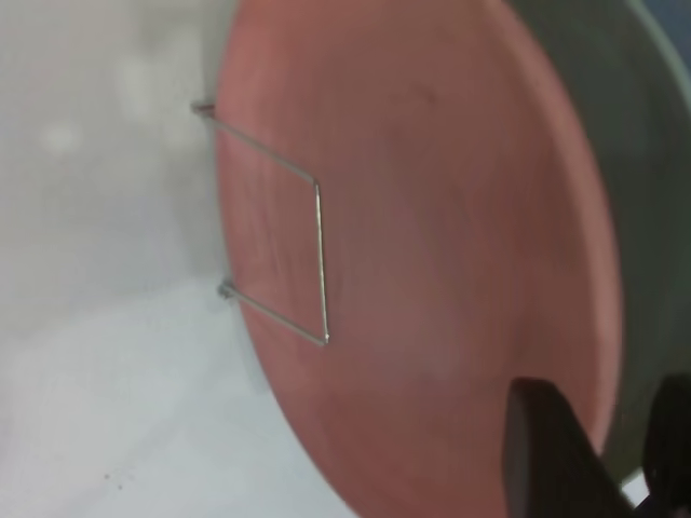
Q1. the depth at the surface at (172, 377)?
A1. ~31.6 centimeters

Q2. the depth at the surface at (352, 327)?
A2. ~25.1 centimeters

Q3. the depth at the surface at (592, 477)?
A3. ~9.0 centimeters

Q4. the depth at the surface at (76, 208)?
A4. ~27.5 centimeters

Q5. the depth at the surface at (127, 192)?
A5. ~28.4 centimeters

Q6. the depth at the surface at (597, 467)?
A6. ~9.3 centimeters

